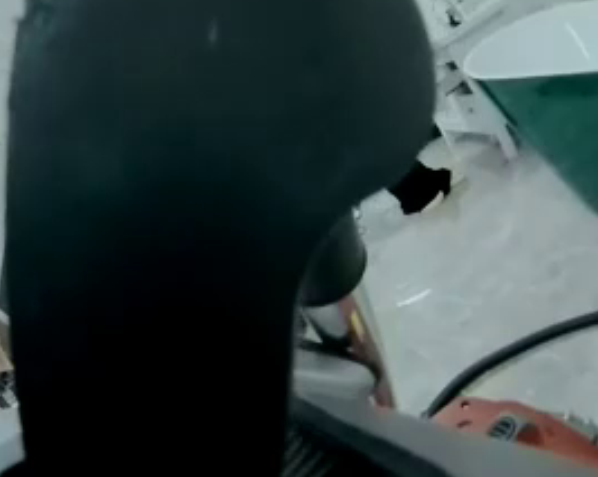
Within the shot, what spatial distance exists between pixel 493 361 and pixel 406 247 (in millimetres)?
951

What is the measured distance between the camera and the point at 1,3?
1.428 metres

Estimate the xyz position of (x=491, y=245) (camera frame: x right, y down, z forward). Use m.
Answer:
(0.802, 0.033, 1.402)

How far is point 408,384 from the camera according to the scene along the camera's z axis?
1055mm

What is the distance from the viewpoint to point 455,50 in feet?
5.755

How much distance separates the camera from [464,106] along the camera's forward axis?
2.061 meters

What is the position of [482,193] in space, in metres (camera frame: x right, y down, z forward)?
(0.988, -0.225, 1.801)

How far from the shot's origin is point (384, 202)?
257.9 centimetres

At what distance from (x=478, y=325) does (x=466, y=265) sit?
0.358 meters

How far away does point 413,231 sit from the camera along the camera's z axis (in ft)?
6.342

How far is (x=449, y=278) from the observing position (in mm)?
1398

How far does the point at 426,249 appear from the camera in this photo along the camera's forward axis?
1.698m

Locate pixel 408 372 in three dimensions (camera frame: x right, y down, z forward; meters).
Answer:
(0.367, 0.430, 1.097)

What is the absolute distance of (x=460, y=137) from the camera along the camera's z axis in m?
2.761
